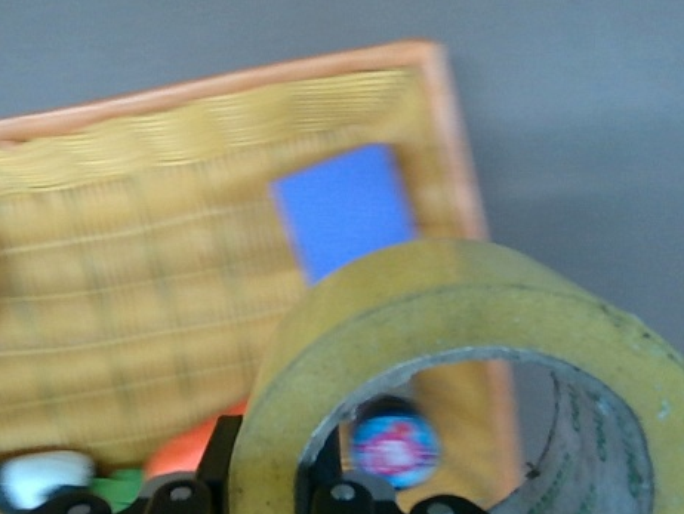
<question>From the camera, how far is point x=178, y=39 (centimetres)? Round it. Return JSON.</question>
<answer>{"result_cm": 34}</answer>
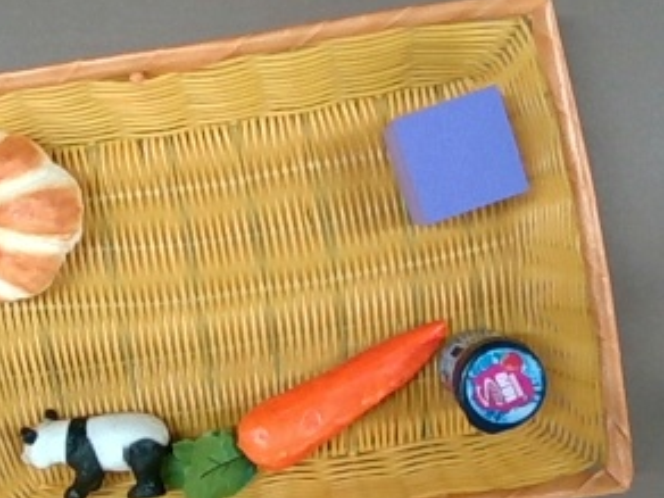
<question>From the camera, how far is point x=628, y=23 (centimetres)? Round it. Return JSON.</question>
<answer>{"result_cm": 55}</answer>
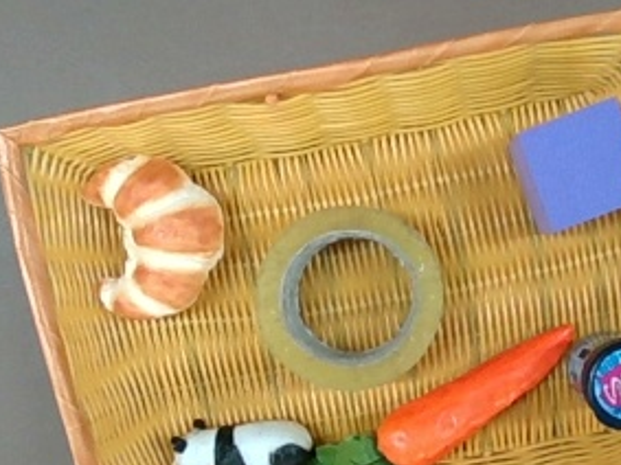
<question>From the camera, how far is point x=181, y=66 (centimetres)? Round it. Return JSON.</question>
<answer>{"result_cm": 58}</answer>
